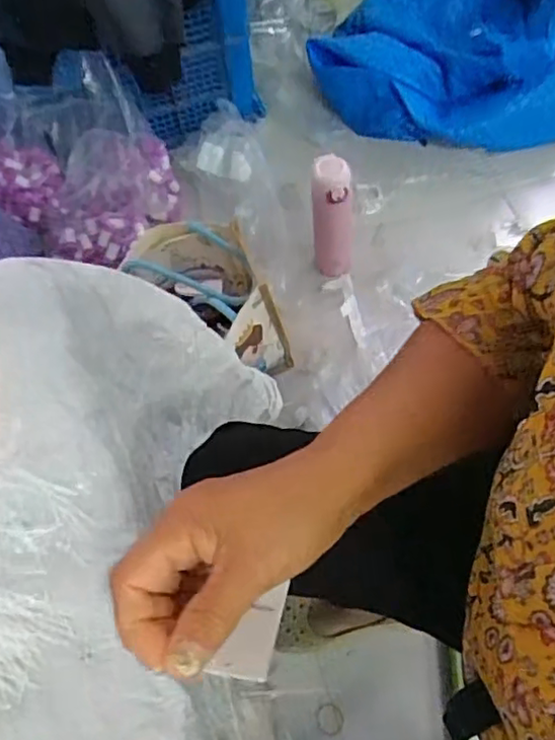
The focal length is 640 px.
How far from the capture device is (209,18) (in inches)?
45.16

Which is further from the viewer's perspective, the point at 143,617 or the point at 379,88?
the point at 379,88

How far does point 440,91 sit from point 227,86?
1.262ft

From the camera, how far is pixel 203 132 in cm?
124.0

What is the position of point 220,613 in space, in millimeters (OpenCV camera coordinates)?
(-25, 114, 288)

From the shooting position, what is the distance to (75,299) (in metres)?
0.54

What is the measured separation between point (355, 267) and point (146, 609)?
2.949ft

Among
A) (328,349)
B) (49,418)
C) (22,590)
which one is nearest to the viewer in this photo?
(22,590)

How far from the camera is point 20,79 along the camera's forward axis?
1059 mm

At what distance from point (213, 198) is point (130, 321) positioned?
687mm

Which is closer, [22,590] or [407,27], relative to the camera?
[22,590]

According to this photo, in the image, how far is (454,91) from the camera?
1182 mm

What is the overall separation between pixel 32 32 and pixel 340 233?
53.2cm

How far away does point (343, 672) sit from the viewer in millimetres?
823

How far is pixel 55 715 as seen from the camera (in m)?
0.36

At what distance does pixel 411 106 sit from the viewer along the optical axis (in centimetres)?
119.3

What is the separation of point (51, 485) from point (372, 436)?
211 millimetres

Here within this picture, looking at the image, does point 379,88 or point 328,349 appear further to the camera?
point 379,88

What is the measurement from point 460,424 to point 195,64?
1.00 m

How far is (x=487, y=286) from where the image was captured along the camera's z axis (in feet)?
1.30

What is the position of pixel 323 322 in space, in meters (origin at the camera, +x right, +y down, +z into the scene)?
(0.085, -0.072, 1.089)

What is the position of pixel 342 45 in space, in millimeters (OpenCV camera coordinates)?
(132, -593, 1255)

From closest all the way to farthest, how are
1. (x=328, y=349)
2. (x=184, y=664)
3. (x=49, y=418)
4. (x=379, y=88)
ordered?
1. (x=184, y=664)
2. (x=49, y=418)
3. (x=328, y=349)
4. (x=379, y=88)
